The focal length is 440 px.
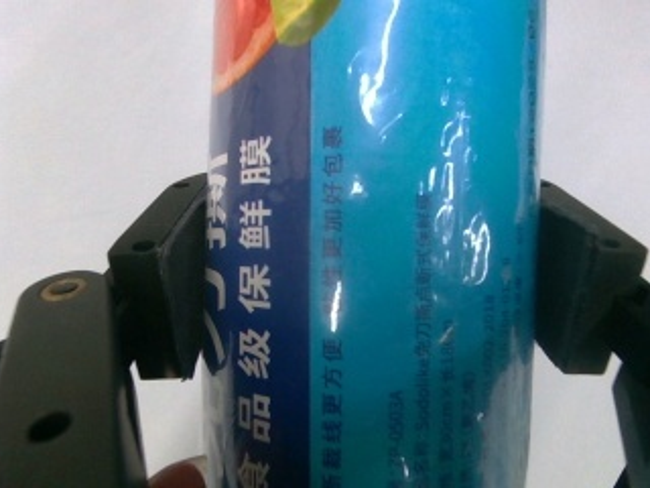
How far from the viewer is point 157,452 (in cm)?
17.7

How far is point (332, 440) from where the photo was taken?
0.069 meters

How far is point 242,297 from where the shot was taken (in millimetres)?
75

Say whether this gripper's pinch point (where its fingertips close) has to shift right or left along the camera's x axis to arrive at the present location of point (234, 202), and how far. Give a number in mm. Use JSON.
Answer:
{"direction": "left", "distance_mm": 22}

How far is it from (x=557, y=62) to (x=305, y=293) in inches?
8.40

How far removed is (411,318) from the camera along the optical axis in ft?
0.222

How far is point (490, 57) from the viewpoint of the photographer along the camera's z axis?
6.9 cm

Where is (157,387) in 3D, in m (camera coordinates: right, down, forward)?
(-0.068, 0.058, 0.179)

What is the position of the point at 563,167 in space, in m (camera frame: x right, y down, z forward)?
(0.116, -0.037, 0.210)

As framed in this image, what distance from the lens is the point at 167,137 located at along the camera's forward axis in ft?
0.604

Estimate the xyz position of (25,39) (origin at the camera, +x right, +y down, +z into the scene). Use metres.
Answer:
(-0.123, -0.084, 0.182)

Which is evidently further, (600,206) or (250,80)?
(600,206)

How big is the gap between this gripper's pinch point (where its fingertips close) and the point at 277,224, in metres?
0.040

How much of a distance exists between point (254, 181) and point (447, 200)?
0.102 ft

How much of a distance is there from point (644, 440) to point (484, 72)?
0.063m

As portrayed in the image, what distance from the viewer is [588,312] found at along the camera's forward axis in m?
0.079

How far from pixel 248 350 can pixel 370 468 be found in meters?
0.027

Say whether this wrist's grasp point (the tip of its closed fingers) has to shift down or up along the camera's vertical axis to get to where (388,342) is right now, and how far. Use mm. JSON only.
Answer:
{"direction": "down", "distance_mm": 20}

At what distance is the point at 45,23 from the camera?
0.602 feet

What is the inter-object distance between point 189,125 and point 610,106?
8.02 inches

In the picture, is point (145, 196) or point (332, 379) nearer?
point (332, 379)

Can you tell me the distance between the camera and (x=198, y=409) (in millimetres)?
181

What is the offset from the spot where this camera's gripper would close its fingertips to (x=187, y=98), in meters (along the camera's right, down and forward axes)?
(-0.065, -0.057, 0.079)

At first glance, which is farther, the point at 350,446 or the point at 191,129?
the point at 191,129
